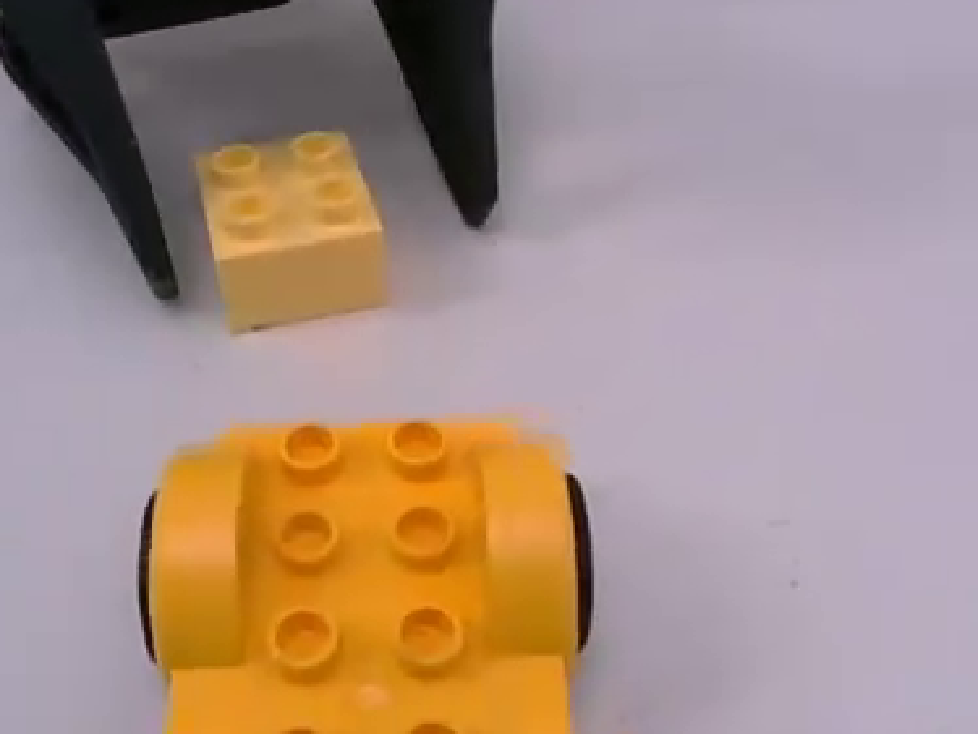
Operator: Could a parallel gripper set to 0.5 inches close around the block at x=294, y=228?
Robot: No
Operator: In this picture, how far from the camera is the block at x=294, y=228? Give it in inches.
Robot: In this image, the depth of the block at x=294, y=228 is roughly 7.5 inches.
